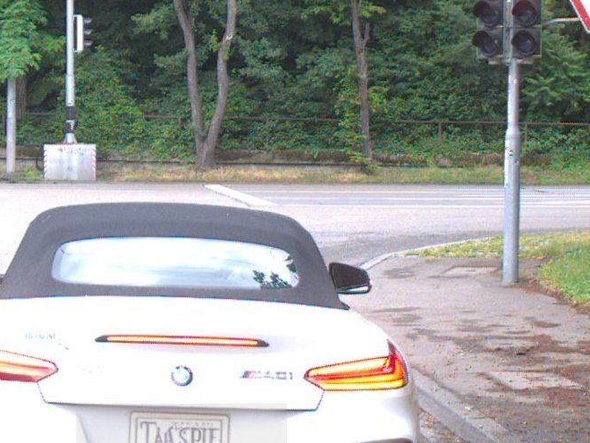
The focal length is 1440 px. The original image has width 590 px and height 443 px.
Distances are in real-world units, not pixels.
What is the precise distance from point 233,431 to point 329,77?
36870mm

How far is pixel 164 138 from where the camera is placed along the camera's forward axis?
41.0 m

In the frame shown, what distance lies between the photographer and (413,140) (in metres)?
42.4

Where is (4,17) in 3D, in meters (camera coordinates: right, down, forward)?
(-8.16, -5.46, 39.85)

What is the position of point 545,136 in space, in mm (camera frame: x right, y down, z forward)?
(7221, -2371, 42812)

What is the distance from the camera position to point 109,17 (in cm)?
4339

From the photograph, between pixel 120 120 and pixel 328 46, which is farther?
pixel 328 46

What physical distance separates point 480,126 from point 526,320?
3021 cm

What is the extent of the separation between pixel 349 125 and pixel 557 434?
32.7m

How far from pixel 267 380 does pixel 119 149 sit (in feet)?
119

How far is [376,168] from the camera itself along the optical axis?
133 ft

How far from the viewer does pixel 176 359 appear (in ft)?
15.9

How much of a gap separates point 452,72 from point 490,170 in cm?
302

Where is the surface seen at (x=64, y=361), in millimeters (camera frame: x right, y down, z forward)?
(-776, 450, 4849)

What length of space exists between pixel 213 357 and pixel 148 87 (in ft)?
132

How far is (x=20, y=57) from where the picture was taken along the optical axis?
1518 inches

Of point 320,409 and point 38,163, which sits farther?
point 38,163

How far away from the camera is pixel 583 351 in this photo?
11.2 meters

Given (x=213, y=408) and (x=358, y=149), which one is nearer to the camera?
(x=213, y=408)

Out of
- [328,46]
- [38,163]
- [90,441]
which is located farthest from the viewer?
[328,46]

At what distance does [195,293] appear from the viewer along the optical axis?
532cm

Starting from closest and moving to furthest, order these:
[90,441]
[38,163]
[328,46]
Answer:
[90,441], [38,163], [328,46]

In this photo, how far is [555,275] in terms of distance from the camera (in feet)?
52.0
